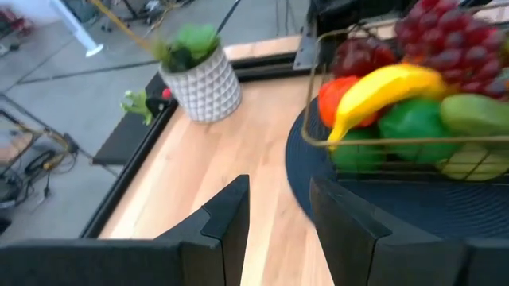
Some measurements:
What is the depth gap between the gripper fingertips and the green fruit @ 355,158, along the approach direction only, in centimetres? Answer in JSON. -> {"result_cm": 18}
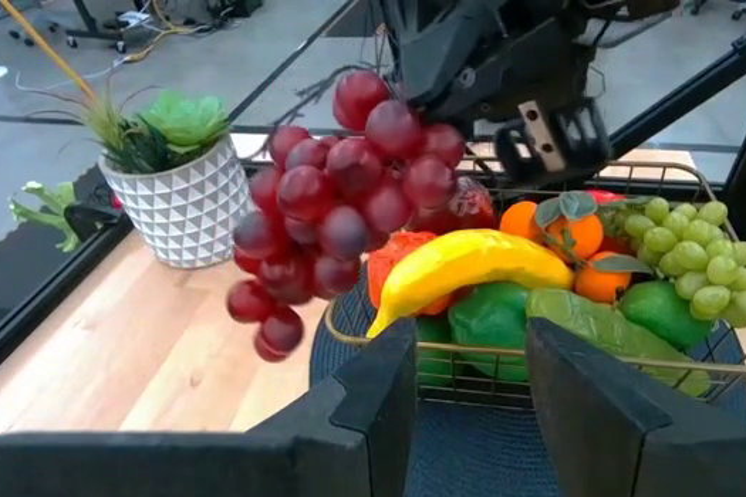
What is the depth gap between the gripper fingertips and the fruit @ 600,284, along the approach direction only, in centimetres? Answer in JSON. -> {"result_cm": 21}
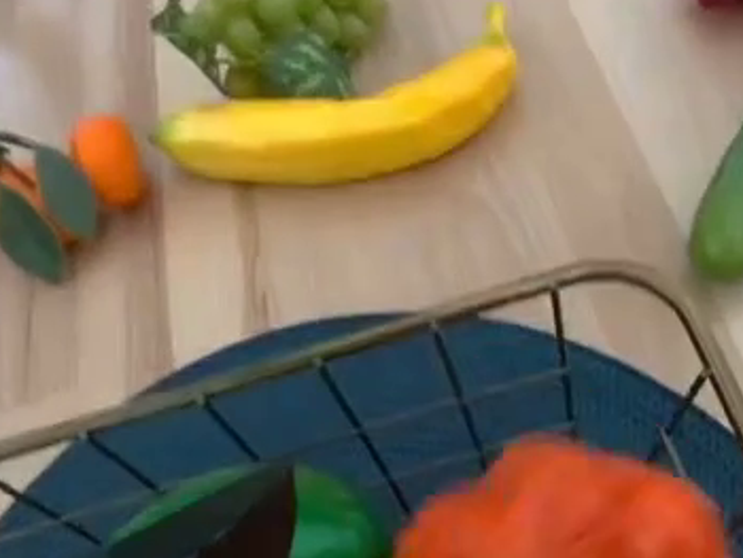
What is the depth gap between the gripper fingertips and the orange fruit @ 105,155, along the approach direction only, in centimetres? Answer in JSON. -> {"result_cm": 24}
